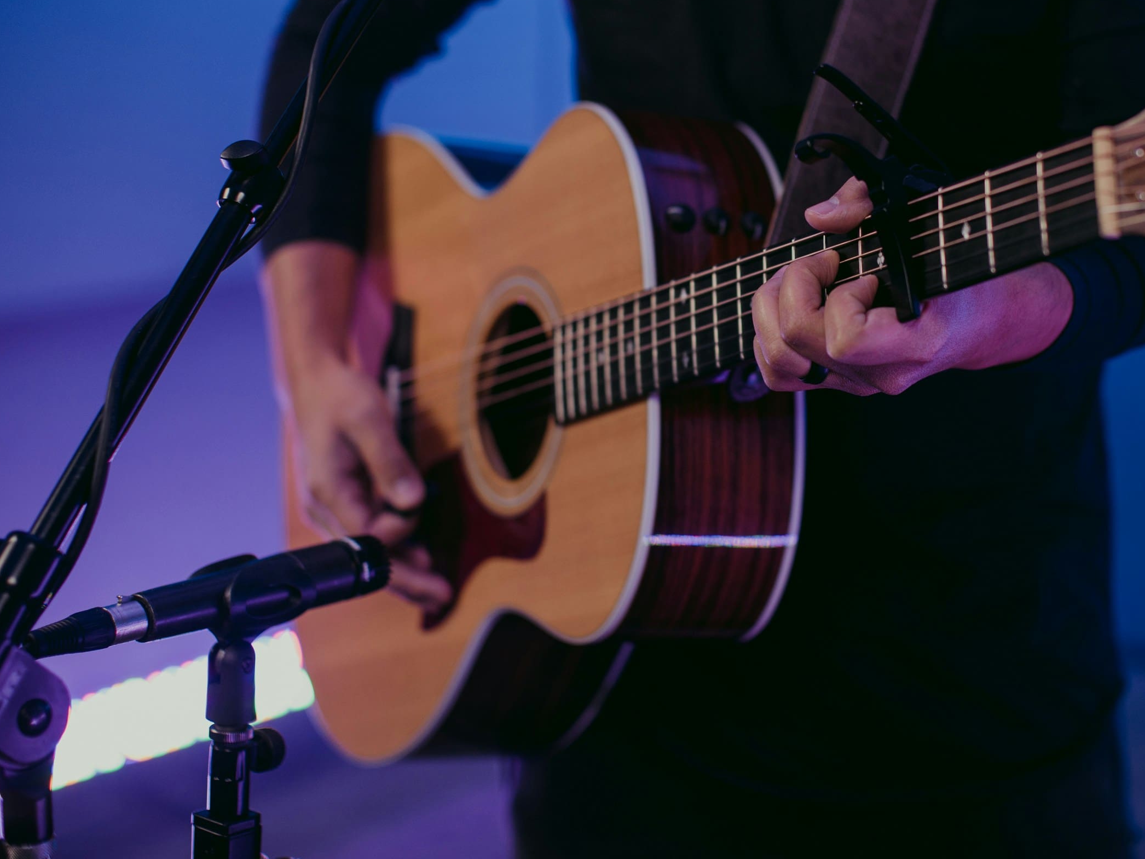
1. Quick one: the microphone at (225, 598) or the guitar neck, which is farther out from the camera?
I think the guitar neck.
2. Relative to the camera, is the acoustic guitar at (660, 370) farther off than the point at (606, 16)?
No
3. How long would a straight line from the point at (606, 16) to the acoustic guitar at (660, 370) be?
Around 0.280m.
4. distance from camera to the point at (630, 565)?
0.860m.
5. Camera-to-point at (926, 568) range?
Approximately 0.874m.
6. please estimate depth for the point at (879, 477)
Somewhere near 0.874m.
